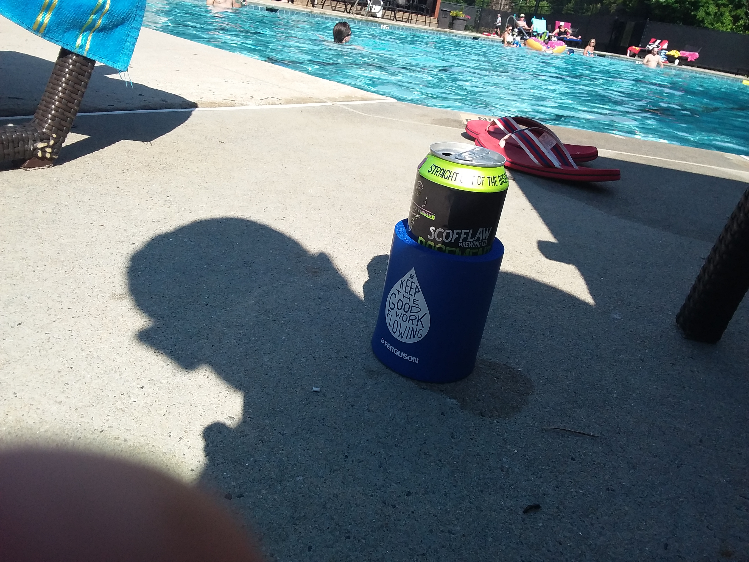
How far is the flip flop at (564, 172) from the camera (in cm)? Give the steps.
Edge pixels: (477, 137), (620, 176)
Real size: about 28.2 cm
Apparent size = sqrt((620 - 477)^2 + (176 - 137)^2) = 148 px
Focal length: about 580 px
Distance from the camera = focal length * real size / apparent size = 580 * 28.2 / 148 = 110.5 cm
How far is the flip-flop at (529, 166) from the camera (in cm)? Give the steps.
Edge pixels: (477, 136), (620, 172)
Real size: about 27.9 cm
Apparent size = sqrt((620 - 477)^2 + (172 - 136)^2) = 147 px
Distance from the camera = focal length * real size / apparent size = 580 * 27.9 / 147 = 110.1 cm
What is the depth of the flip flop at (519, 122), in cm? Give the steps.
Edge pixels: (465, 124), (597, 150)
Real size: about 29.2 cm
Apparent size = sqrt((597 - 465)^2 + (150 - 124)^2) = 135 px
Distance from the camera = focal length * real size / apparent size = 580 * 29.2 / 135 = 125.5 cm
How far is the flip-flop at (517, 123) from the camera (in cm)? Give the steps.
Edge pixels: (466, 123), (597, 150)
Real size: about 29.2 cm
Apparent size = sqrt((597 - 466)^2 + (150 - 123)^2) = 134 px
Distance from the camera = focal length * real size / apparent size = 580 * 29.2 / 134 = 126.4 cm
